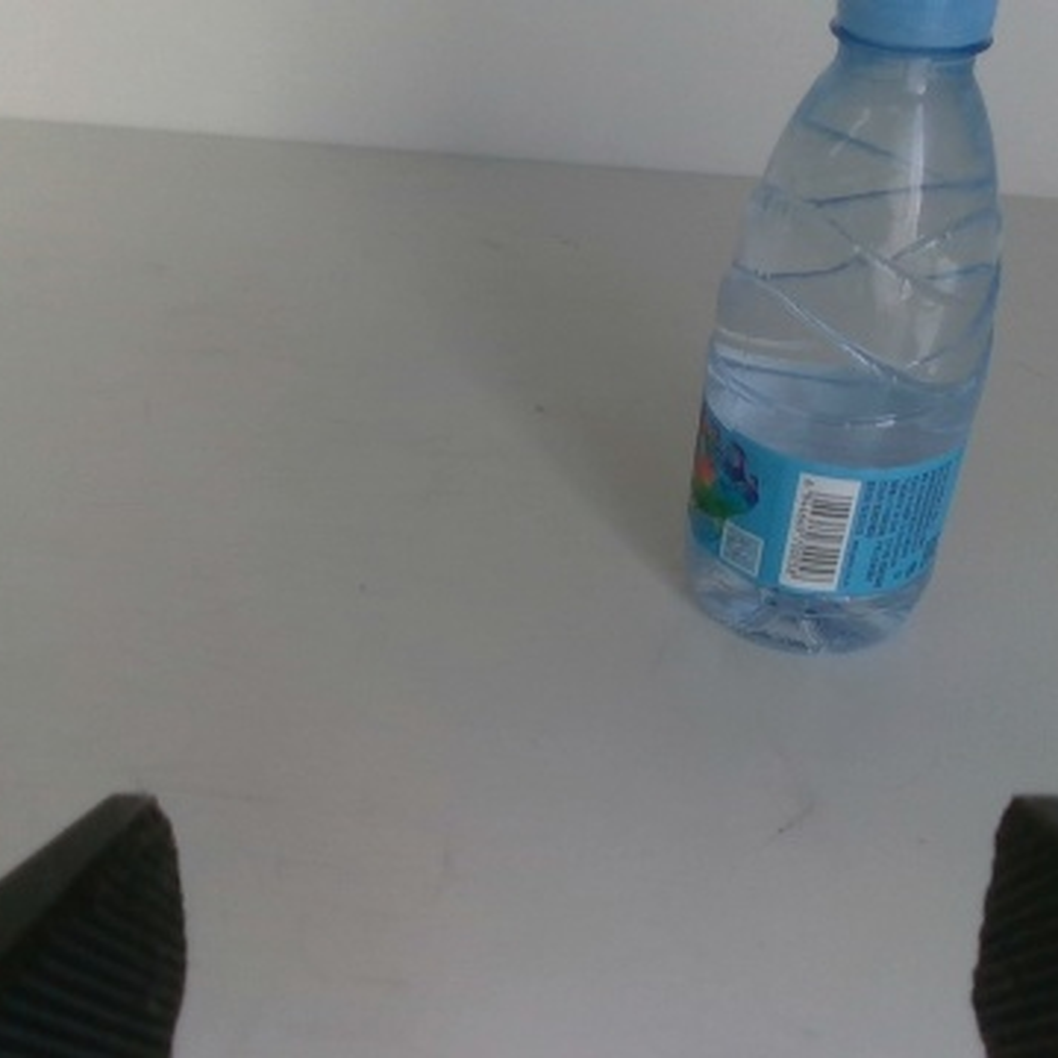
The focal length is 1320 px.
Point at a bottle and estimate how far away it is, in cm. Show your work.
Pixel: (856, 298)
Edge pixels: (722, 295), (988, 342)
Size in pixels = sqrt((988 - 722)**2 + (342 - 295)**2) = 270 px
True size ~ 5.9 cm
Depth = focal length * true size / size in pixels = 1320 * 5.9 / 270 = 28.8 cm
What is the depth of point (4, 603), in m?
0.349
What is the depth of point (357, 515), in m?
0.388
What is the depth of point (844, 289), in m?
0.281
